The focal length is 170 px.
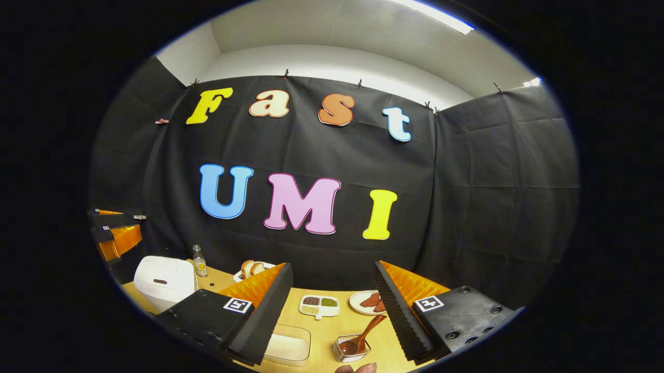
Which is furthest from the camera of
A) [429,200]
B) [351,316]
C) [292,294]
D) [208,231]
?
[429,200]

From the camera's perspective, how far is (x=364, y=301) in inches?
22.05

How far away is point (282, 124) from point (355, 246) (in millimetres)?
846

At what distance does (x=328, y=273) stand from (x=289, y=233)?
0.328 metres

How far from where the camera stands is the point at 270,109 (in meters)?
0.824

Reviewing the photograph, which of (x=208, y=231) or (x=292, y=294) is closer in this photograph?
(x=292, y=294)

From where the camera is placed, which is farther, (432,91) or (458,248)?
(432,91)

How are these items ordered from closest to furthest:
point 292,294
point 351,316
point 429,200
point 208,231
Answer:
point 351,316, point 292,294, point 208,231, point 429,200

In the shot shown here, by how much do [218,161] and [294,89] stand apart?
66.8 centimetres

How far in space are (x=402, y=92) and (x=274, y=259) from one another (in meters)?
1.545

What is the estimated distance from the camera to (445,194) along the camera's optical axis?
2.825 feet

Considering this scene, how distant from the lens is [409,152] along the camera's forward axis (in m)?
0.933

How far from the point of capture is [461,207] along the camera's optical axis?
736mm

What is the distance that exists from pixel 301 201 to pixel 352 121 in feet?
1.934

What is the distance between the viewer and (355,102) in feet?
2.959

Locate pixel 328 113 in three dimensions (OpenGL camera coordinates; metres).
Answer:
(-0.022, 0.500, -0.866)

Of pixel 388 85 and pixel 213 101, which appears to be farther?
pixel 388 85

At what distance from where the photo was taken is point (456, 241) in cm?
70.2

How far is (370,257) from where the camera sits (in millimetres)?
842

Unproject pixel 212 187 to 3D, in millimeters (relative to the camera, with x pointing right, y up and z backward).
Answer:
(-638, 18, -724)

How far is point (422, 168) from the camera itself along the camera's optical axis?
37.21 inches

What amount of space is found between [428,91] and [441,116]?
1.203 ft

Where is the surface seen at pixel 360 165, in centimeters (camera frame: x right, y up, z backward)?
(15.1, 15.0, -86.9)
